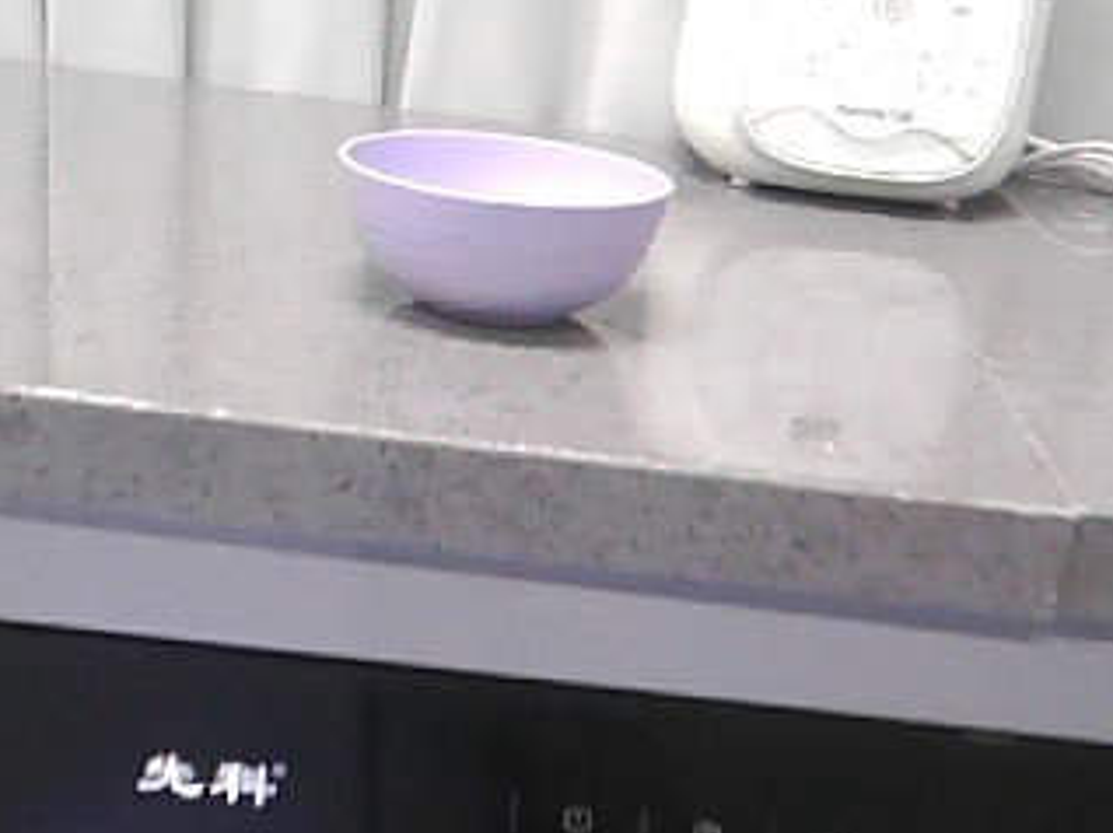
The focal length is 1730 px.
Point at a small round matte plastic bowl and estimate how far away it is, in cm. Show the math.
Location: (512, 232)
Edges: (356, 215), (649, 242)
Apparent size = sqrt((649 - 356)**2 + (242 - 215)**2) = 294 px
Real size ~ 11.4 cm
Depth = focal length * real size / apparent size = 1730 * 11.4 / 294 = 67.1 cm
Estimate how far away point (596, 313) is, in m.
0.73
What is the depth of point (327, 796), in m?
0.63
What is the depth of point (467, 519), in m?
0.58
